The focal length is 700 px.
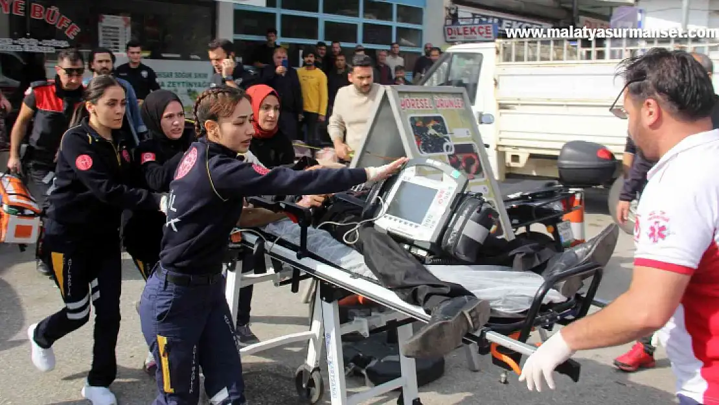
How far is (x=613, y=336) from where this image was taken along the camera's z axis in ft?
6.03

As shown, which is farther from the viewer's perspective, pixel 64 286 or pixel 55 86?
pixel 55 86

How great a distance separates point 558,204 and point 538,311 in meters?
2.80

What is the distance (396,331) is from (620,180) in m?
3.46

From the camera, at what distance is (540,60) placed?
938cm

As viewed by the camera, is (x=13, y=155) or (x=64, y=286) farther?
(x=13, y=155)

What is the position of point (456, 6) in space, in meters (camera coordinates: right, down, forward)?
(2.50, -5.04, 18.03)

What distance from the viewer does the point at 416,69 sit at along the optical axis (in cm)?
1466

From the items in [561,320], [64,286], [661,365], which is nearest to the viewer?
[561,320]

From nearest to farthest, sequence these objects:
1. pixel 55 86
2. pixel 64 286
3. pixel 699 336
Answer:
pixel 699 336, pixel 64 286, pixel 55 86

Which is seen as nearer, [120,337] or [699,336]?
[699,336]

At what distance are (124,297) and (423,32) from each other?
1320 cm

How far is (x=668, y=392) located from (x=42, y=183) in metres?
5.35

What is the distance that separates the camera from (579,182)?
18.8 feet

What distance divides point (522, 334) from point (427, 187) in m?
0.96

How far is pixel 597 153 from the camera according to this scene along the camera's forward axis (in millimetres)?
5828

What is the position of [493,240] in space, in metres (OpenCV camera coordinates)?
(0.65, 0.18, 3.38)

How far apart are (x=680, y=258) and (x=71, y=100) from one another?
206 inches

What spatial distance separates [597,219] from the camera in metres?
9.08

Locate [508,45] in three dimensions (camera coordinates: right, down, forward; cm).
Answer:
(205, -217, 963)

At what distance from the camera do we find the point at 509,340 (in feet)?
8.24

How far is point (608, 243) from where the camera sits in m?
3.07

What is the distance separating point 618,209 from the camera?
489cm
